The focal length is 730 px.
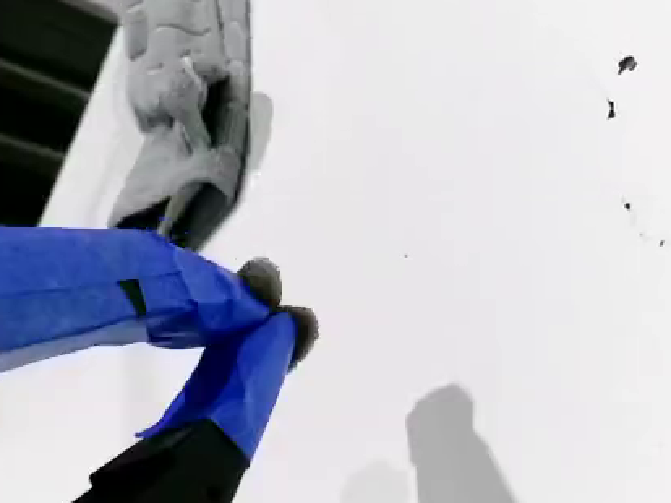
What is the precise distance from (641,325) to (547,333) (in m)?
0.020

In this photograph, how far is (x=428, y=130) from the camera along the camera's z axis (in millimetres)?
189

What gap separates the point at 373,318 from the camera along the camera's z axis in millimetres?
186

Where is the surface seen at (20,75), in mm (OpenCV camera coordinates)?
(-986, -551, 2314)

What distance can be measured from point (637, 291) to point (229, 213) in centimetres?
19.4

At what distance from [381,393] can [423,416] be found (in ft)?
0.058

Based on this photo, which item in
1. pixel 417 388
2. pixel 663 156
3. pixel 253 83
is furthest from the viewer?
pixel 253 83

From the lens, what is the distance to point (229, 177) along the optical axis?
286 millimetres

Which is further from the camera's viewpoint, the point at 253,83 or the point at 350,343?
the point at 253,83

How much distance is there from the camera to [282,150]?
0.269 m

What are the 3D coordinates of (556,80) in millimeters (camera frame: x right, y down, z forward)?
(46, -36, 153)

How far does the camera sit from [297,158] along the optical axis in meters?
0.256

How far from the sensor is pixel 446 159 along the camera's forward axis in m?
0.179

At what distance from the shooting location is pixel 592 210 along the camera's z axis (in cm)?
13.5

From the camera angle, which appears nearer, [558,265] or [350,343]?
[558,265]

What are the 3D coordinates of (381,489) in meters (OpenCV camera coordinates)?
(0.010, 0.053, 0.164)

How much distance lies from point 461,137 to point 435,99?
0.064ft

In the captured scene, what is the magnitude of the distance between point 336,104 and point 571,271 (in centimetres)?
12.7

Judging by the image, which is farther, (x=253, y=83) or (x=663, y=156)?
(x=253, y=83)

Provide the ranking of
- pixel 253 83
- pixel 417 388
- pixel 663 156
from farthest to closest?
pixel 253 83
pixel 417 388
pixel 663 156

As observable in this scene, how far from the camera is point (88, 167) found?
504 millimetres

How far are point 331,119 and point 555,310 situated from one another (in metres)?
0.127

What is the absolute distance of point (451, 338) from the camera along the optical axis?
158mm
